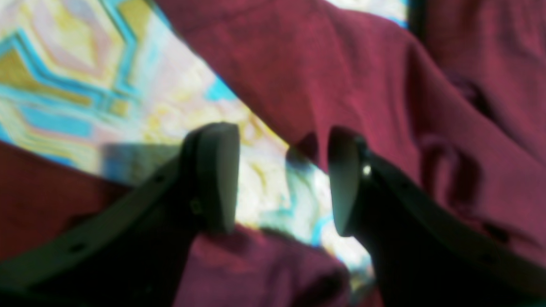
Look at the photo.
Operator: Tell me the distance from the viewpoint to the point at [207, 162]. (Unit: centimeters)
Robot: roughly 8.2 centimeters
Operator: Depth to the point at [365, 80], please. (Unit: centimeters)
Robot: roughly 14.8 centimeters
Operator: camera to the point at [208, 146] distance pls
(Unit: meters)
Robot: roughly 0.084 meters
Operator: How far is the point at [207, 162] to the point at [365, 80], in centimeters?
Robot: roughly 10.8 centimeters
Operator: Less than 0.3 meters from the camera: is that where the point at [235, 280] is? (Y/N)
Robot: Y
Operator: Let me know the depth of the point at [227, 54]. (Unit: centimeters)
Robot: roughly 12.1 centimeters
